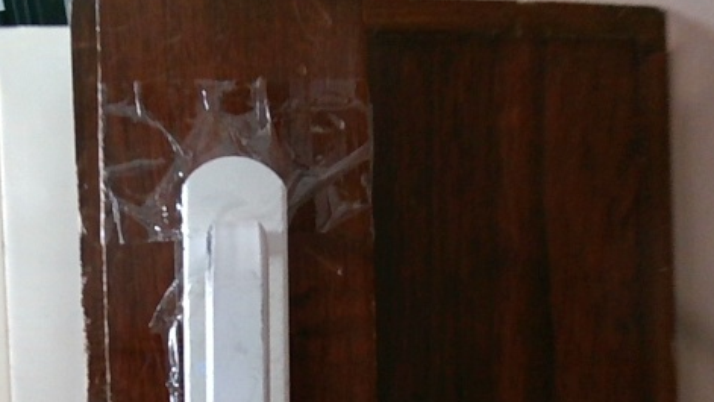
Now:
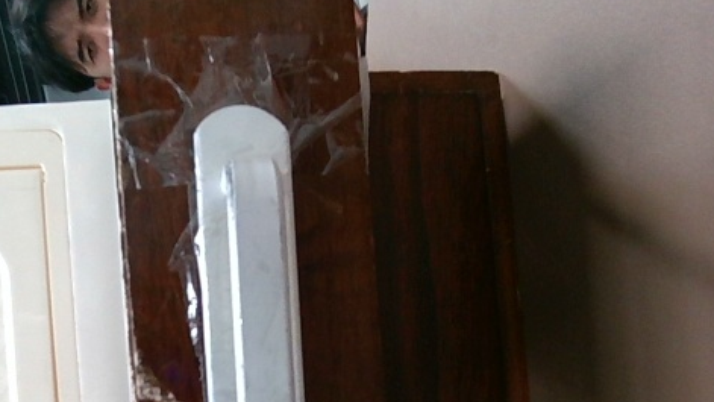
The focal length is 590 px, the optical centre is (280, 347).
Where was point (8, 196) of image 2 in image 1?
out of view
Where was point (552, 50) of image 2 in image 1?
out of view
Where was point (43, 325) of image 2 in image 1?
out of view
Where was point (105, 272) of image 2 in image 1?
[57, 291]
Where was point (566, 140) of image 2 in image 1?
out of view
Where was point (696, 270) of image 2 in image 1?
out of view
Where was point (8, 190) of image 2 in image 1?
out of view
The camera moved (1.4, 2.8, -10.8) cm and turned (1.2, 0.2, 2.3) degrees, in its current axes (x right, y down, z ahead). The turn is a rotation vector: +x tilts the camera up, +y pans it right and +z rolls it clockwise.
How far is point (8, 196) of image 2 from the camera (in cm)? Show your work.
In image 1: out of view, so can't triangulate
Depth ≈ 31.2 cm
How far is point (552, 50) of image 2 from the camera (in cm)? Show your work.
In image 1: out of view, so can't triangulate
Depth ≈ 26.4 cm
